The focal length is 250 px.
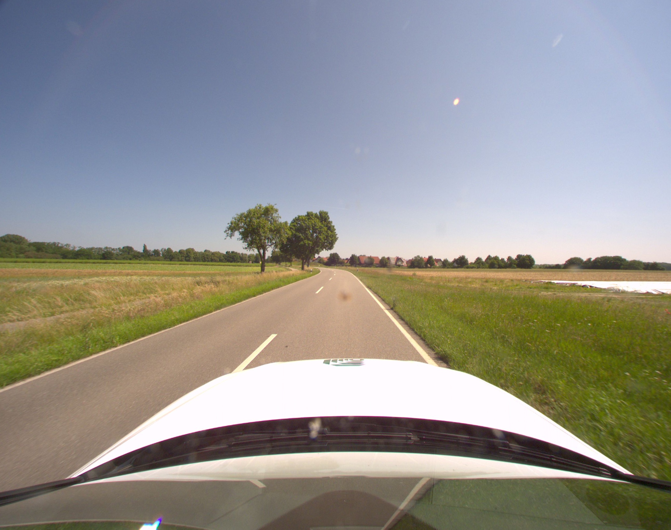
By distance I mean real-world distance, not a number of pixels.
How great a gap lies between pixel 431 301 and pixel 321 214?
136ft

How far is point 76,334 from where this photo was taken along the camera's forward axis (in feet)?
16.4

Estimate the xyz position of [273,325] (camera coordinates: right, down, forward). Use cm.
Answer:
(-170, 156, 639)

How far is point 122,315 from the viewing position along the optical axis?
281 inches

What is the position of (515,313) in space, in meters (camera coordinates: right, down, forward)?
(4.96, 1.38, 7.09)

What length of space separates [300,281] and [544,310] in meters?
19.1

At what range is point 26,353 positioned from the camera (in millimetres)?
4072

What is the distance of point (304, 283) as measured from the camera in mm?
20582

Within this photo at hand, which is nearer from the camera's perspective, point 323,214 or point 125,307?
point 125,307

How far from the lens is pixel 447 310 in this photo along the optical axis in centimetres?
740

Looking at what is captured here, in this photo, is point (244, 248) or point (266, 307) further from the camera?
point (244, 248)

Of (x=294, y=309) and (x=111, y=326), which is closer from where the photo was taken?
(x=111, y=326)

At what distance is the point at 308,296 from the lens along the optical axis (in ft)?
39.6

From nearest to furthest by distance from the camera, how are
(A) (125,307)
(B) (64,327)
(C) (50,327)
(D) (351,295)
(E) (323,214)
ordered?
(C) (50,327) → (B) (64,327) → (A) (125,307) → (D) (351,295) → (E) (323,214)

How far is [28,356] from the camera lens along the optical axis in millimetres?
3870

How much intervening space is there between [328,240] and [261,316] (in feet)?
133

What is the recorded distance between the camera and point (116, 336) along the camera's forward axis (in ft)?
17.0

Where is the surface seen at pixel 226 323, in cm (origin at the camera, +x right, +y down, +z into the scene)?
(-310, 161, 686)

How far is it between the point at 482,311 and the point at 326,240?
42.3 metres

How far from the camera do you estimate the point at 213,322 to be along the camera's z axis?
6933 millimetres

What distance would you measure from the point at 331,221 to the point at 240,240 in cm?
2770

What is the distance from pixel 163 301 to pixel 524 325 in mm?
11963

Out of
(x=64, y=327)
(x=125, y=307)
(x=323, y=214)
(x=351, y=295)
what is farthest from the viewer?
(x=323, y=214)
